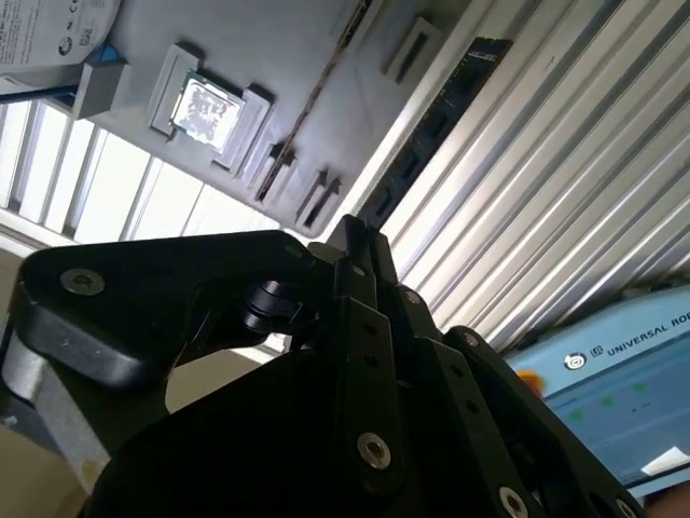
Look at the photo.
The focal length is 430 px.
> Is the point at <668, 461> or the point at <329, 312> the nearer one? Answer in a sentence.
It looks like the point at <329, 312> is nearer.
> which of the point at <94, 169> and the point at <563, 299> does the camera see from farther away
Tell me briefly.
Farther: the point at <563, 299>
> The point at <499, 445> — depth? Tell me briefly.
0.073 m from the camera.
